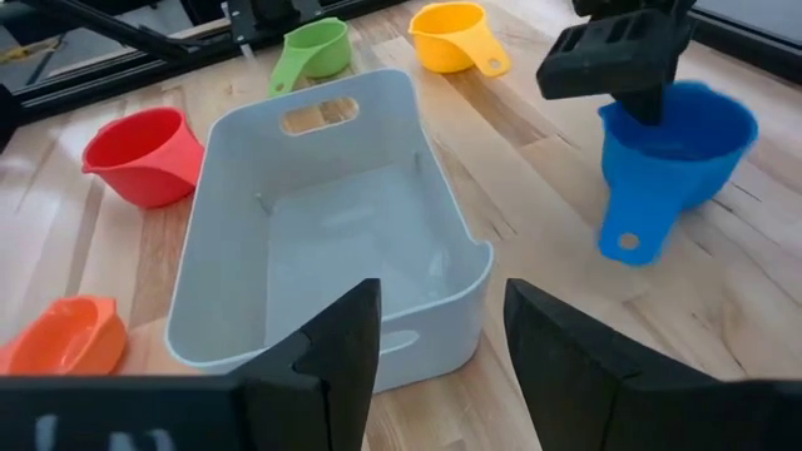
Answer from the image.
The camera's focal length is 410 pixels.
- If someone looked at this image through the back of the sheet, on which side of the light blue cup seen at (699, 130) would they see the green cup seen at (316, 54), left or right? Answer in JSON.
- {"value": "right"}
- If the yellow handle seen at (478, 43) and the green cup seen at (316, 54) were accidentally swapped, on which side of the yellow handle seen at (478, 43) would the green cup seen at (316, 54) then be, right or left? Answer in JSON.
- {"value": "right"}
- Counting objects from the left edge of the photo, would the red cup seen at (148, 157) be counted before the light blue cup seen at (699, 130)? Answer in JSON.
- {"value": "yes"}
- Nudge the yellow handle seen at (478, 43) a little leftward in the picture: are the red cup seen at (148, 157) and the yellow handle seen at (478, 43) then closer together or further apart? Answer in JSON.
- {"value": "closer together"}
